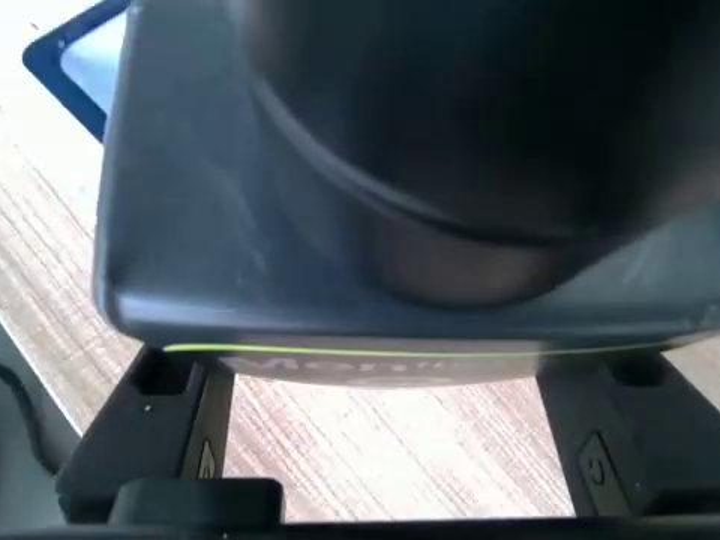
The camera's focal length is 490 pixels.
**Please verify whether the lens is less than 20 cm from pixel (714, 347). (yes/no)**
no

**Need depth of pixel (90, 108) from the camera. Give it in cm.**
20.1 cm

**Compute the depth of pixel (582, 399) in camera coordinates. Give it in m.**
0.091 m

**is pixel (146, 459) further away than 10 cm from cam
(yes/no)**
no

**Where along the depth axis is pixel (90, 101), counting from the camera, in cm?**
20.2 cm

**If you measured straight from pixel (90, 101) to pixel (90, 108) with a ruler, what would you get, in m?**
0.004 m

